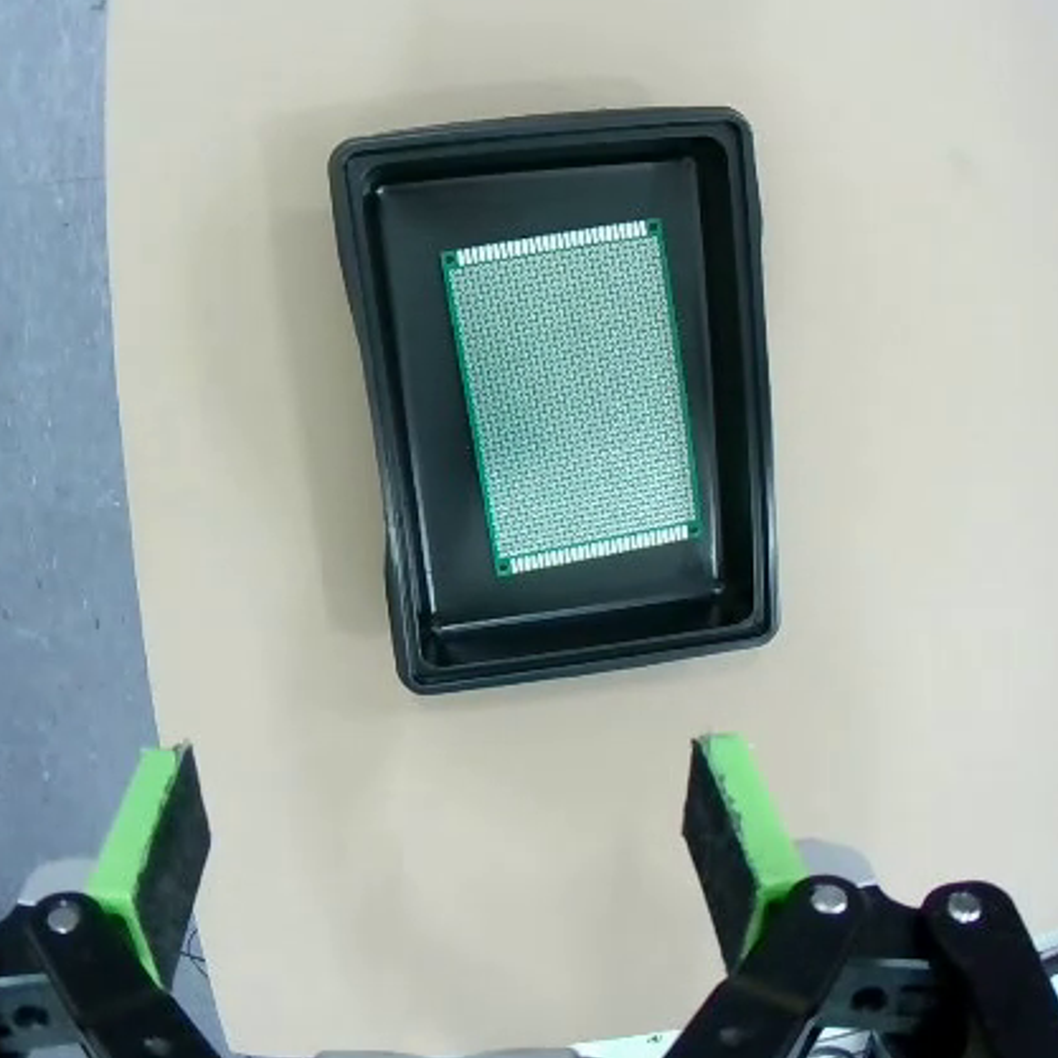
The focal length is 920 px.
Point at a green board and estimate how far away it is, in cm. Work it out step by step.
Pixel: (559, 315)
Edges: (550, 235), (603, 553)
Span in pixels = √((603 − 550)² + (553 − 235)²) = 322 px
True span ≈ 11.8 cm
Depth = focal length × true span / span in pixels = 920 × 11.8 / 322 = 33.7 cm
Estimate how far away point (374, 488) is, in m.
0.33
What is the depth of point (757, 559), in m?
0.32
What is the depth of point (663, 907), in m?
0.38
